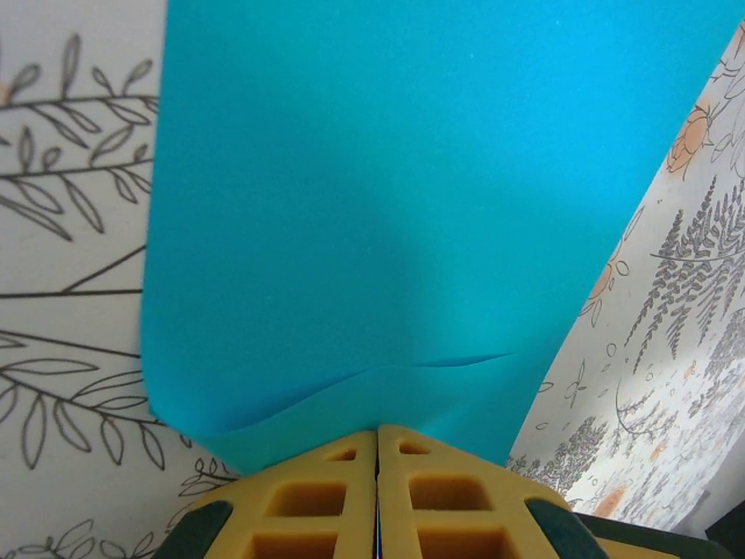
[request] Horizontal and vertical move so the jaws point at the paper @ 361,157? [centimetres] Answer in a sentence.
[reply] Translate 0.3 centimetres left and 5.9 centimetres up.
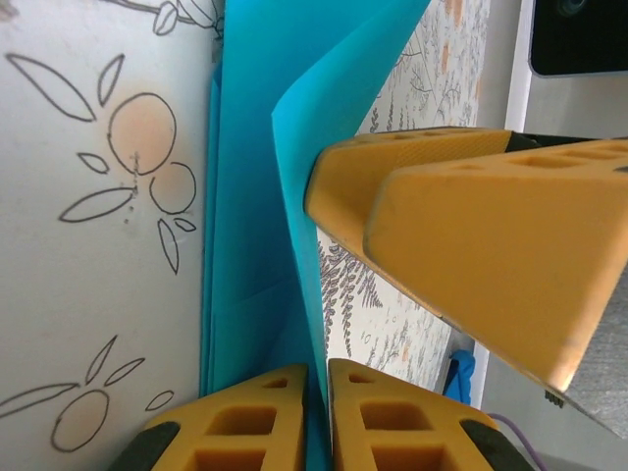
[request] Horizontal and vertical move so the jaws point at the cyan-blue paper sheet @ 308,64? [centimetres] Answer in a sentence.
[reply] Translate 0.2 centimetres left and 6.9 centimetres up.
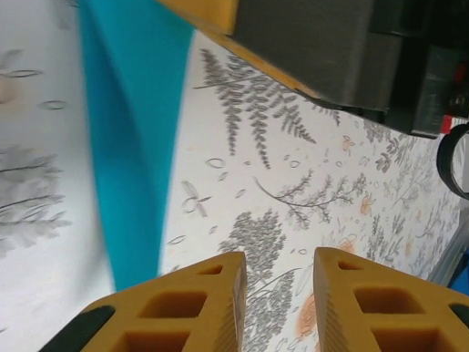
[request] Horizontal and vertical move so the jaws point at the cyan-blue paper sheet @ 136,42? [centimetres] Answer in a sentence.
[reply] Translate 4.9 centimetres left and 4.8 centimetres up.
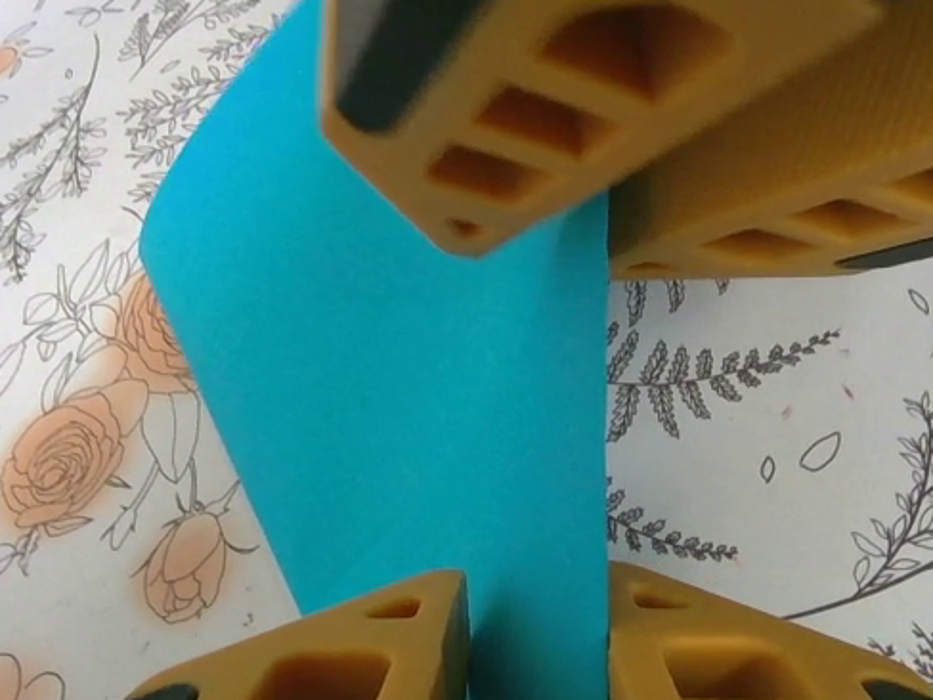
[request] Horizontal and vertical move so the jaws point at the blue paper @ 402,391? [centimetres] Answer in a sentence.
[reply] Translate 2.0 centimetres left and 1.0 centimetres up.
